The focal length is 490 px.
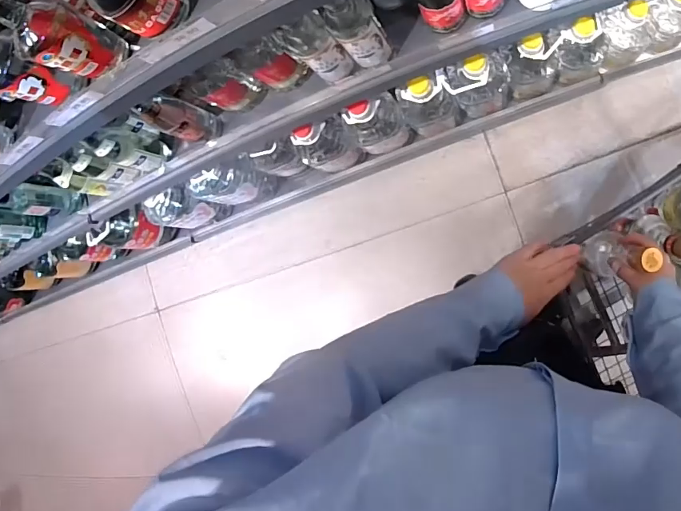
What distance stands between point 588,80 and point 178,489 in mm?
1135

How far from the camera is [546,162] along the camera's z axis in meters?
1.179

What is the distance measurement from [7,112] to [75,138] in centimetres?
14.2

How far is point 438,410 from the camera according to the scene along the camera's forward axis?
24.3 cm

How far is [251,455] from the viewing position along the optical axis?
0.252 metres

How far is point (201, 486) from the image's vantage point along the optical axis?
0.234 m

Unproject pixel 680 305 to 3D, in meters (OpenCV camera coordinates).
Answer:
(0.386, 0.068, 0.465)

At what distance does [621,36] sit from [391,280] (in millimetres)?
849

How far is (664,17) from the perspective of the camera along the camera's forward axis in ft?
2.684

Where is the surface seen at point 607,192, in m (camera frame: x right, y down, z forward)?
(0.685, -0.151, 1.127)

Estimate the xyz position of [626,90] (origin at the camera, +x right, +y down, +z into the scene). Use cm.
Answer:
(77.4, -43.7, 111.9)

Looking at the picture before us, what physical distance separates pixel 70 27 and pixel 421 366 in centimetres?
52.6

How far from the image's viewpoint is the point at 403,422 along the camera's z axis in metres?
0.236

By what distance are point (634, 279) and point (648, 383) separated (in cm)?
14.1

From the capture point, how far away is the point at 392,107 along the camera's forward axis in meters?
1.058

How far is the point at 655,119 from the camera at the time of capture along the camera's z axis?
1072 mm

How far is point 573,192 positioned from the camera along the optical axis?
1140 mm
